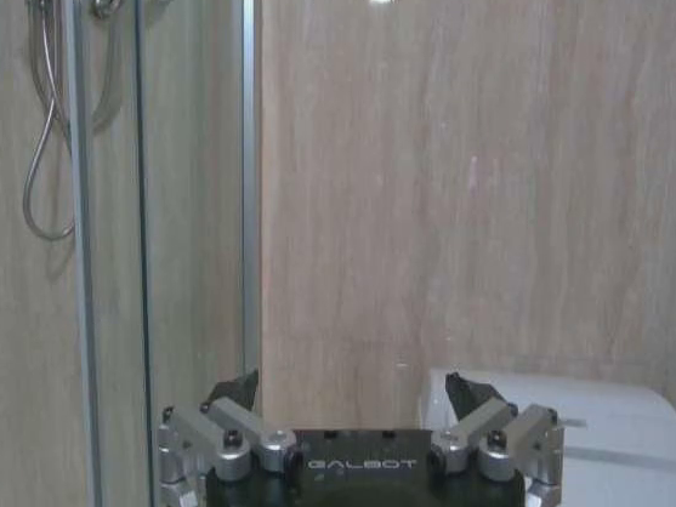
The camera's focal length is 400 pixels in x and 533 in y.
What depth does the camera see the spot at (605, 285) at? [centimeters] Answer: approx. 80.9 centimeters
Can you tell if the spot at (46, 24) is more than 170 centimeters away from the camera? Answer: no
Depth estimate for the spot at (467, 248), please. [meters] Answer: approx. 0.837 meters
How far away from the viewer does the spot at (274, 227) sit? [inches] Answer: approx. 35.0 inches
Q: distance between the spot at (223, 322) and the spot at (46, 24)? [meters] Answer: approx. 0.639 meters
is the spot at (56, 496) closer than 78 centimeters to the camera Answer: no
